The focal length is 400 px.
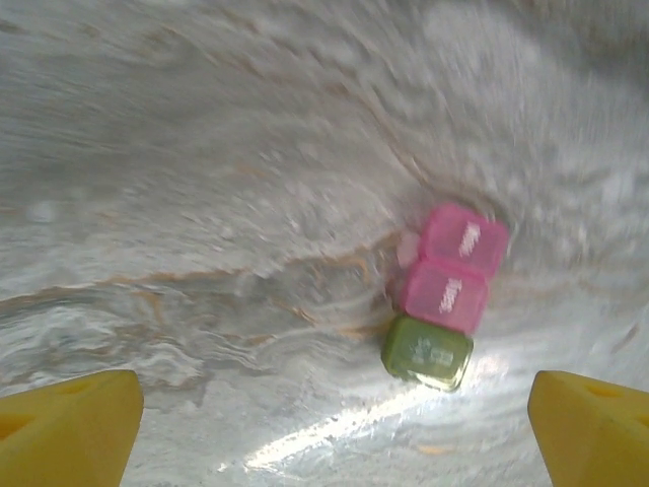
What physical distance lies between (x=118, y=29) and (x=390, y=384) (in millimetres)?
221

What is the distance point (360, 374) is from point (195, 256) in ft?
0.344

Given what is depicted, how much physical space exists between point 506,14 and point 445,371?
194 millimetres

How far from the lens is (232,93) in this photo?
0.193 m

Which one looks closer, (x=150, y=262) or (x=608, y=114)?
(x=150, y=262)

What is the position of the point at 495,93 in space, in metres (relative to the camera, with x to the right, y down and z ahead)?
(0.091, -0.083, 0.218)

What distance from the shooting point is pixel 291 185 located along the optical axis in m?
0.200

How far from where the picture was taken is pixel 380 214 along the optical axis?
0.686 feet

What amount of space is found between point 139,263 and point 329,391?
0.115 meters

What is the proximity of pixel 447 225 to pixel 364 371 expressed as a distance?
0.088m

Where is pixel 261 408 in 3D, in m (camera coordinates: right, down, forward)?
(-0.035, 0.084, 0.202)

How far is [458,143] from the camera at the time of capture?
8.48 inches

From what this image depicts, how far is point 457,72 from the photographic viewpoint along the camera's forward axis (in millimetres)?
213

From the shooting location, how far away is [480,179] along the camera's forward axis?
21.8 cm

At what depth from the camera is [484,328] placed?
8.76 inches

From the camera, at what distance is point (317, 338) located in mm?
206

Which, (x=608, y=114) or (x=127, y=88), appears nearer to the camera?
(x=127, y=88)

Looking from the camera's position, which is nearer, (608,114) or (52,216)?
(52,216)

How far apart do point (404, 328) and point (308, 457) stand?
0.087m

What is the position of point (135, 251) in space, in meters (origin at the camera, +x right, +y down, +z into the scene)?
(-0.092, 0.003, 0.188)

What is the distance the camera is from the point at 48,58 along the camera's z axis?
7.01 inches
